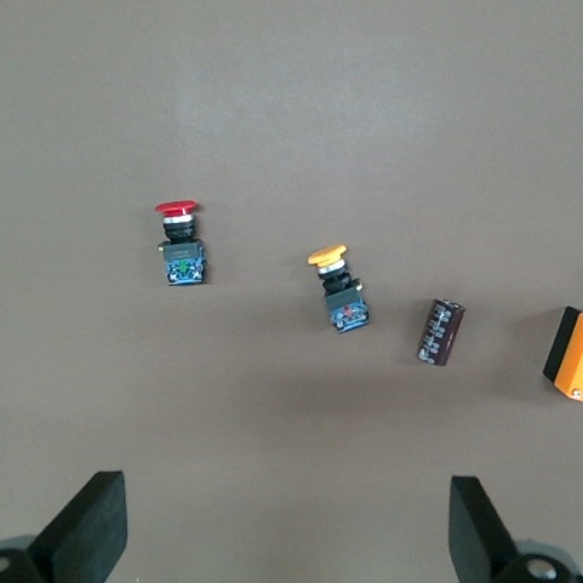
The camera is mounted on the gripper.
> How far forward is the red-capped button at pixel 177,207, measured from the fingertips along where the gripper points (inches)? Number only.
14.3
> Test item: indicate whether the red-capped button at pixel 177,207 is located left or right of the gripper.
left
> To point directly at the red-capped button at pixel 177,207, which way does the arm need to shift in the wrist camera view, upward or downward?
up
